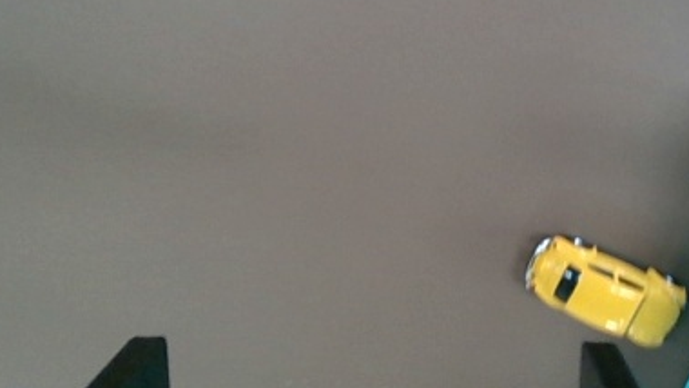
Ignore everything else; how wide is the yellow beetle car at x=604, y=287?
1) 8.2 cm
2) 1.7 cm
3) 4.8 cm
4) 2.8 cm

3

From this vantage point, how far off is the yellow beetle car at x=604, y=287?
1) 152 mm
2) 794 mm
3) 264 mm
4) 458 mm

4

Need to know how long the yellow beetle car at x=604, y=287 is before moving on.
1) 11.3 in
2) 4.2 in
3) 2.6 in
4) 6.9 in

2

